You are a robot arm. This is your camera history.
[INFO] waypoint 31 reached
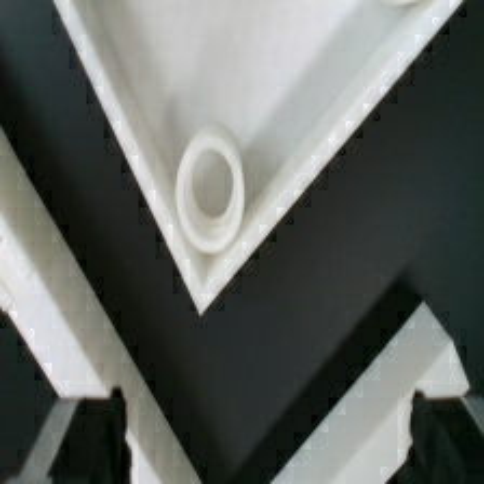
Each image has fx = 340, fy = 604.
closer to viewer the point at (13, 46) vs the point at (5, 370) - the point at (13, 46)
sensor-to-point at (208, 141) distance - 6 in
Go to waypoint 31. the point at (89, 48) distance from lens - 6 in
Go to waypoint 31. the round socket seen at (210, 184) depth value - 7 in
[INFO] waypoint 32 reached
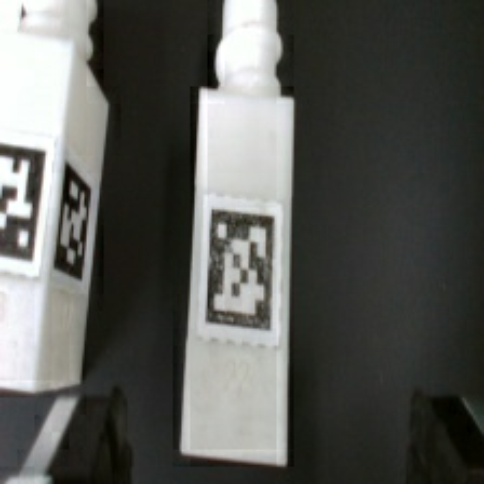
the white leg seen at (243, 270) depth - 4 in
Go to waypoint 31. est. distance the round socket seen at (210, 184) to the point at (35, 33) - 4 in
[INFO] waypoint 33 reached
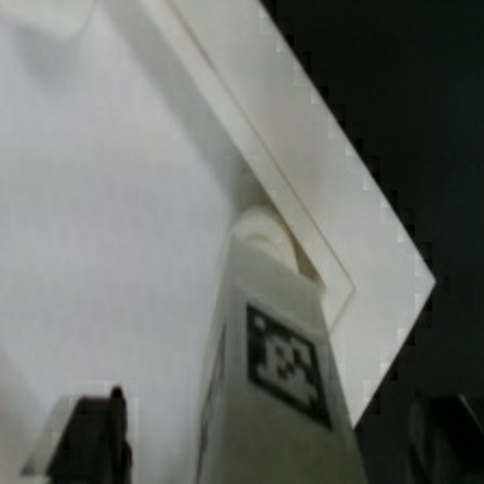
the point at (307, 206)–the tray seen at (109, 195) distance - 4 in
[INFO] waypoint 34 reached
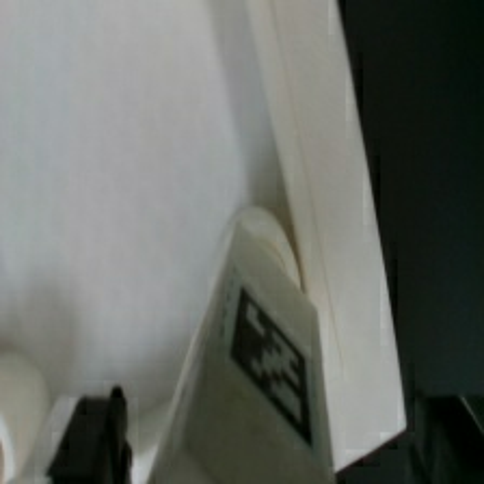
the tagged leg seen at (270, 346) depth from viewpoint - 3 in
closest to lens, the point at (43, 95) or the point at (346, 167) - the point at (346, 167)
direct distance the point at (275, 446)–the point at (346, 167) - 3 in
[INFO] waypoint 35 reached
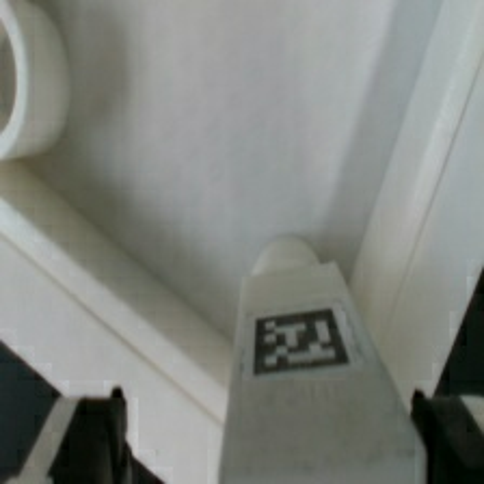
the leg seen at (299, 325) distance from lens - 3 in
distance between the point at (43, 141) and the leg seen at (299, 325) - 4 in
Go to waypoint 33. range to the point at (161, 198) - 6 in
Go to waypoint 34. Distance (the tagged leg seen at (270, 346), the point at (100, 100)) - 4 in
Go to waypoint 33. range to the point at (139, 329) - 6 in
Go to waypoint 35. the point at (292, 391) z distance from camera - 3 in
